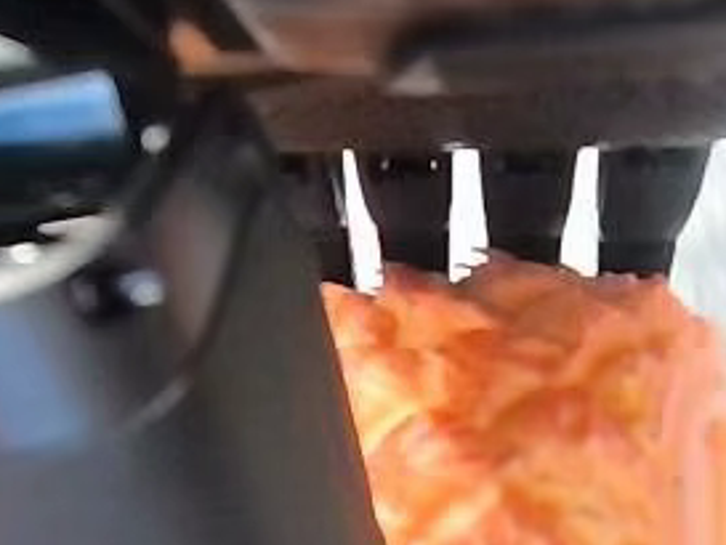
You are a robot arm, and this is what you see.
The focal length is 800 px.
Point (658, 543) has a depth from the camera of 9.4cm.
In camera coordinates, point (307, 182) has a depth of 10.7cm.
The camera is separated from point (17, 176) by 5.3cm.
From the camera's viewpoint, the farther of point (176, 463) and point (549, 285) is point (549, 285).
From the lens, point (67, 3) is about 5.1cm away.
